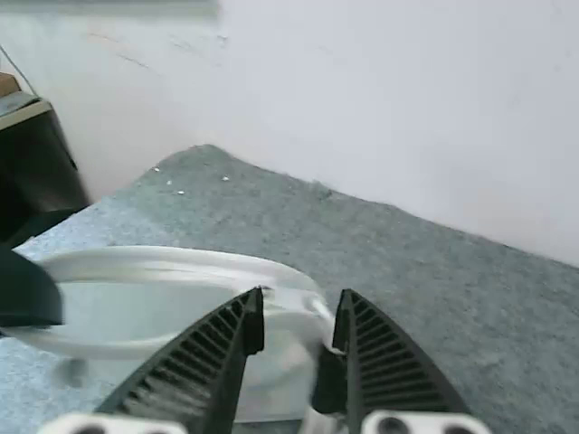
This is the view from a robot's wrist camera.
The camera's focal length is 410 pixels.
Input: closest to cam between the spot at (x=467, y=118) and the spot at (x=333, y=190)?
Output: the spot at (x=467, y=118)
Input: ok so the spot at (x=374, y=83) and the spot at (x=505, y=148), which one is further away from the camera in this shot
Output: the spot at (x=374, y=83)
Input: how far away is the spot at (x=232, y=27) from the camera in this shot
Output: about 51.5 centimetres
